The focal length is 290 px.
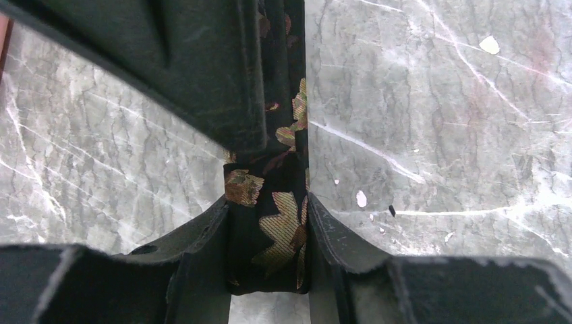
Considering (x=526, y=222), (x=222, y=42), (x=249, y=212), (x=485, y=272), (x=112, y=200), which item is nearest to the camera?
(x=485, y=272)

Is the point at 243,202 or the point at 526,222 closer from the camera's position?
the point at 243,202

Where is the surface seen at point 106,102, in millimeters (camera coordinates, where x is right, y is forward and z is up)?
(-107, 173, 36)

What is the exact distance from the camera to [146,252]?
7.2 centimetres

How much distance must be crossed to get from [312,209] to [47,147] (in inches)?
6.58

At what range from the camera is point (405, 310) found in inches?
1.34

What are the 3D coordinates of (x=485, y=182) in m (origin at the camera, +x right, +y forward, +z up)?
(0.101, 0.146, -0.009)

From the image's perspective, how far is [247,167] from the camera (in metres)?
0.124

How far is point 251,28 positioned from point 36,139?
18.1 cm

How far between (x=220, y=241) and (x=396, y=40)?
0.139 metres

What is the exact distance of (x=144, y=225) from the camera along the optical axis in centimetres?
16.2

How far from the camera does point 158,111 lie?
0.168 meters

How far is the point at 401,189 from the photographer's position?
5.90 inches

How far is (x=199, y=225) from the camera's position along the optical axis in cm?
9.6

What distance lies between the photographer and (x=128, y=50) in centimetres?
6.5

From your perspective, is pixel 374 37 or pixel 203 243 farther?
pixel 374 37

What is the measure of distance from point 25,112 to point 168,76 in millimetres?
170
